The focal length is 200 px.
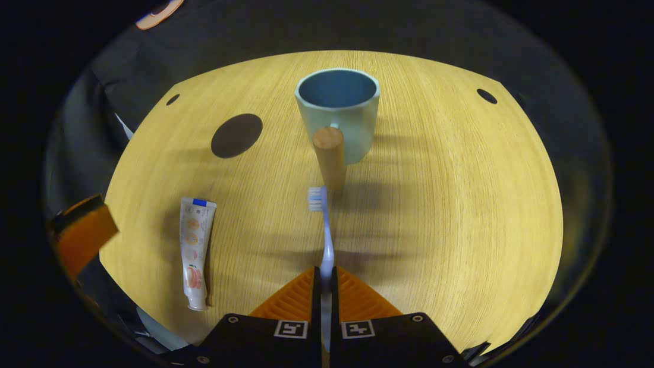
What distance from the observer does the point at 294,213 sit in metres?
0.209

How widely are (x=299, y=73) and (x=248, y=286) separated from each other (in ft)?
1.379

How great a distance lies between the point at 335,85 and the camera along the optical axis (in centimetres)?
18.7

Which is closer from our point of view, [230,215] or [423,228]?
[423,228]

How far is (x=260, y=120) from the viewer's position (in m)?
0.278

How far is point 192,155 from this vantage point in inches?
10.60

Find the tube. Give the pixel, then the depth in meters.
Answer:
[195, 251], 0.172 meters

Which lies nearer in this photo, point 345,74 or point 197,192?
point 345,74

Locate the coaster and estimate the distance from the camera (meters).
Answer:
(236,135), 0.271 meters

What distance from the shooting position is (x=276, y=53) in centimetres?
37.5

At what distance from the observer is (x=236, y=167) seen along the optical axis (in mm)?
246

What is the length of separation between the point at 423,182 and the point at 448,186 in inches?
1.39

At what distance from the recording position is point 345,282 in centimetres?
11.5

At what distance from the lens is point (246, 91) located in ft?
1.059

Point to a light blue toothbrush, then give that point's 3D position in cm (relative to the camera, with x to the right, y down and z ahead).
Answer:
(328, 254), at (0.1, 6.5, 14.6)

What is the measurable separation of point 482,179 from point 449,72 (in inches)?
12.24

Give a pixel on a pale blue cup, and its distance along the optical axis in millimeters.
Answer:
[337, 113], 141 millimeters

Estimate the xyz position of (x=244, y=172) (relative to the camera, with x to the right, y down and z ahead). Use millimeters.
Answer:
(-112, -18, 240)

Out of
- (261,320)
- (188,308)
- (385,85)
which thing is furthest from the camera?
(385,85)

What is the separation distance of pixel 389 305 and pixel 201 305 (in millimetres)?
222

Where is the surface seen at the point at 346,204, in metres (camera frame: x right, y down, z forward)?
(0.022, 0.026, 0.206)

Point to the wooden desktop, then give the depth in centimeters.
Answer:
(447,209), 18.9 centimeters
